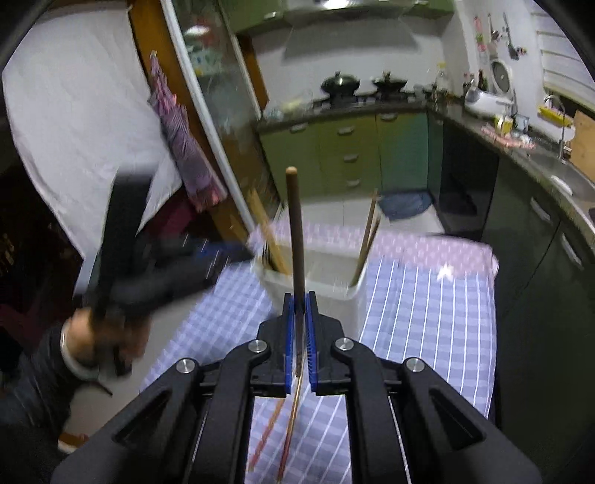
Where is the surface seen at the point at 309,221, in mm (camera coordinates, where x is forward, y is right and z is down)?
(1857, 121, -200)

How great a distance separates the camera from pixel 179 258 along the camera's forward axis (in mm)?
213

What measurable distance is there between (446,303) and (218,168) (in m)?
1.268

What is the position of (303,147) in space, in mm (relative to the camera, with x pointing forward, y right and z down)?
(1629, 62, -742)

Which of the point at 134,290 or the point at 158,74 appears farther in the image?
the point at 158,74

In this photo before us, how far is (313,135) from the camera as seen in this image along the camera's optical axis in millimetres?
1545

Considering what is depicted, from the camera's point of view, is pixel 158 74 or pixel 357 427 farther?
pixel 158 74

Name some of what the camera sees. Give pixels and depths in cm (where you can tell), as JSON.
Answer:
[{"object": "holder", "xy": [334, 276], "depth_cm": 29.9}, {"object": "dark brown utensil handle", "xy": [293, 223]}]

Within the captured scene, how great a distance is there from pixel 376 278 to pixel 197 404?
405mm

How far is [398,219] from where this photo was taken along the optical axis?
1.613m

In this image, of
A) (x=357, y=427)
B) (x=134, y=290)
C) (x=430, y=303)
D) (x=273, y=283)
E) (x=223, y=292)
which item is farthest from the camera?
(x=223, y=292)

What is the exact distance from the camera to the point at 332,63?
1.508m

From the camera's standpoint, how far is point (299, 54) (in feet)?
4.900

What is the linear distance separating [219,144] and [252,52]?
1245mm

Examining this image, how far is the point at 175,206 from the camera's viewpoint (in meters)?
1.327

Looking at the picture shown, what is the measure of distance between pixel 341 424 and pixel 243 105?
5.918 feet

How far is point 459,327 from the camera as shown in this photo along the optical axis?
0.290 meters

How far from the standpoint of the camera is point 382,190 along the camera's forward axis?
1766 mm
